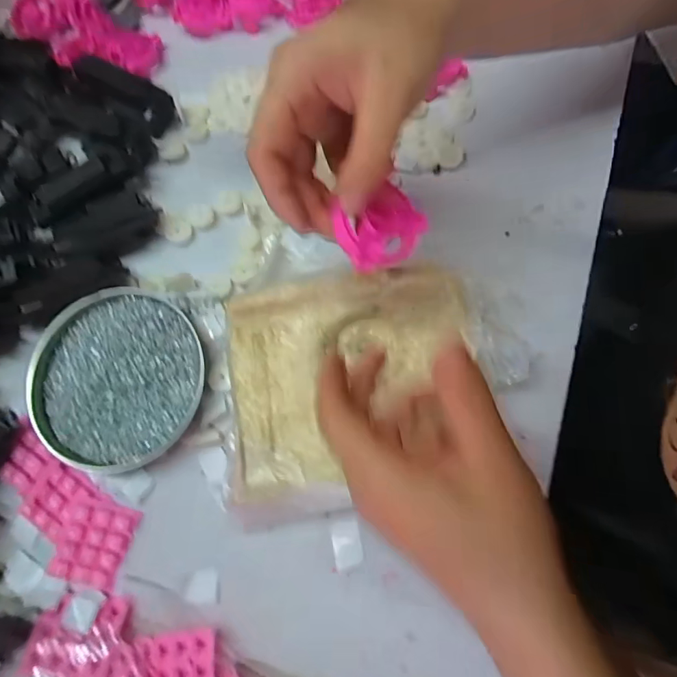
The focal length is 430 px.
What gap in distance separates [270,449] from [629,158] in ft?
2.791

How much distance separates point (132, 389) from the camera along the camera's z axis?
0.343m

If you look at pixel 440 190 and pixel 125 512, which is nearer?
pixel 125 512

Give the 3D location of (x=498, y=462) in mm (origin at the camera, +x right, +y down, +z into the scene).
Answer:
(66, 51, 178)

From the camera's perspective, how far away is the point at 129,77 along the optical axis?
0.387 metres

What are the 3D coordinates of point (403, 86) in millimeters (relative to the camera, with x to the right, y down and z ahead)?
(29, -115, 196)

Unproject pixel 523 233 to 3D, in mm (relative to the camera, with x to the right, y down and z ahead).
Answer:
(152, -86, 353)

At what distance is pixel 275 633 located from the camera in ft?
0.984

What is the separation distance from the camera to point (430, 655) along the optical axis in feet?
0.947

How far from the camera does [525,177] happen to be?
37.0cm

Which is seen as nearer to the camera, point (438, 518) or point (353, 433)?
point (438, 518)

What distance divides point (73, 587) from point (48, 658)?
0.136 ft

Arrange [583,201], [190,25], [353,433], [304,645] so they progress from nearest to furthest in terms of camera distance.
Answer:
[353,433]
[304,645]
[583,201]
[190,25]

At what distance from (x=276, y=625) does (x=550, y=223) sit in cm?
37.1

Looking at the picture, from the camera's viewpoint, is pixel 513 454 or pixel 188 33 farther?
pixel 188 33

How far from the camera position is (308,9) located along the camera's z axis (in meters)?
0.404

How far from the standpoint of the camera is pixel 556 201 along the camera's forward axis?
36.0 cm

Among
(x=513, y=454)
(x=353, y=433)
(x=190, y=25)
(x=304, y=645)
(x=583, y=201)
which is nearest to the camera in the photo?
(x=513, y=454)

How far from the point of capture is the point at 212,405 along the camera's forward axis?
33.6cm

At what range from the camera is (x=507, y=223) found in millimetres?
356

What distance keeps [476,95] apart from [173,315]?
0.320 metres

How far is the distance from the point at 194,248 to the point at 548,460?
32.9 centimetres

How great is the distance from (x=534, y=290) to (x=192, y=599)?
344 mm
